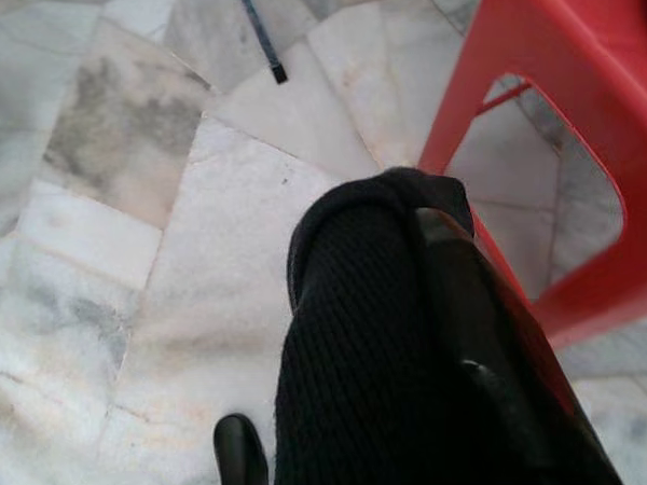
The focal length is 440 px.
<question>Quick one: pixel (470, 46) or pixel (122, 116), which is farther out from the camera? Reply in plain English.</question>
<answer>Pixel (122, 116) sits farther back.</answer>
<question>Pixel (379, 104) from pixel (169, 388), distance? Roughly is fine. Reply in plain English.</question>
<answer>Approximately 60 cm.</answer>
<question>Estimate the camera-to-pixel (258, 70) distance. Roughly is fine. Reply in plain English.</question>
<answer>It's about 84 cm away.</answer>
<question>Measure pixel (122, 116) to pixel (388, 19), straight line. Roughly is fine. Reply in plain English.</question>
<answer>Straight line: 55 cm.</answer>
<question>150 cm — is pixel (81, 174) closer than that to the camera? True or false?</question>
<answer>true</answer>
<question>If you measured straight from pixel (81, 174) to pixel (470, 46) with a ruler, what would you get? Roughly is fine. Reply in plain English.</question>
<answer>roughly 77 cm</answer>
